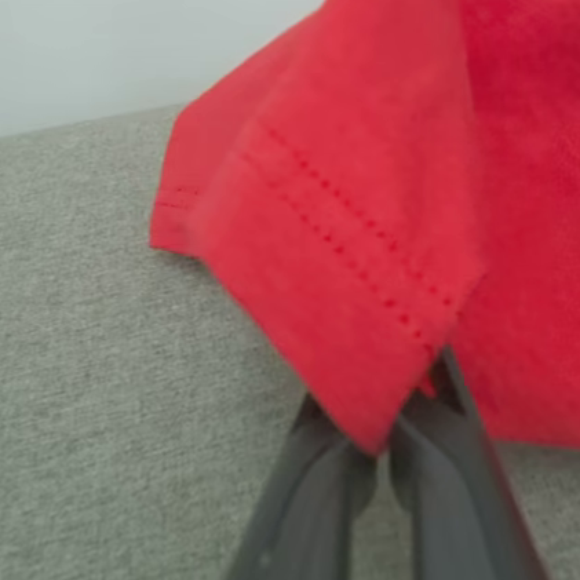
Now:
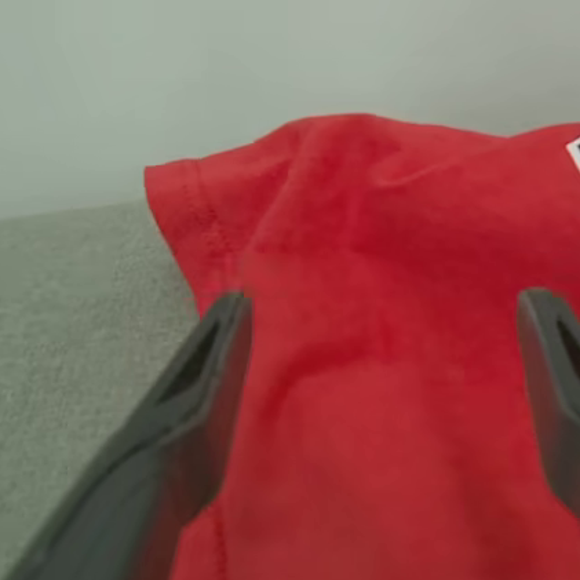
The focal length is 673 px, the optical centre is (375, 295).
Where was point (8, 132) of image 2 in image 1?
out of view
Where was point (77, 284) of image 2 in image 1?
out of view
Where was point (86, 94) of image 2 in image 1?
out of view
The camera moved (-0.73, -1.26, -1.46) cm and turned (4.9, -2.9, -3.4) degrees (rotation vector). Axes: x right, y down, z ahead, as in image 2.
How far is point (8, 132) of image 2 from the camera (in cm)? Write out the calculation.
Same point in image 1: out of view, so can't triangulate
Depth by eye ~ 40.7 cm
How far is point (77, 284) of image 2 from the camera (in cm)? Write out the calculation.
Same point in image 1: out of view, so can't triangulate
Depth by eye ~ 24.5 cm
